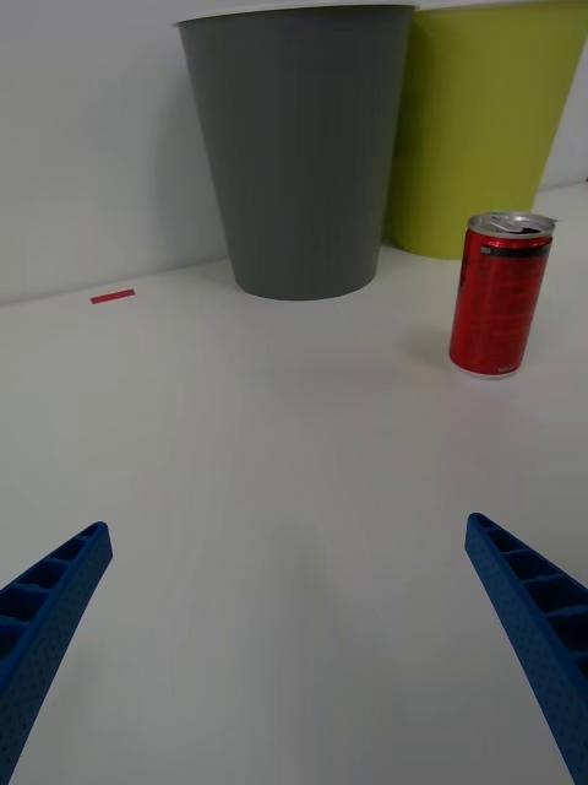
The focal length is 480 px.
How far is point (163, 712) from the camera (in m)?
0.176
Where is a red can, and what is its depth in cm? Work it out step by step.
Position in the image: (500, 294)
Edges: (481, 374), (514, 211)
Span in the image = √((514 − 481)² + (374 − 211)²) = 166 px
Real span ≈ 10.9 cm
Depth = focal length × real span ÷ span in the image = 480 × 10.9 ÷ 166 = 31.5 cm
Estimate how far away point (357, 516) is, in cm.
24.6
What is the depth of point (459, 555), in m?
0.223
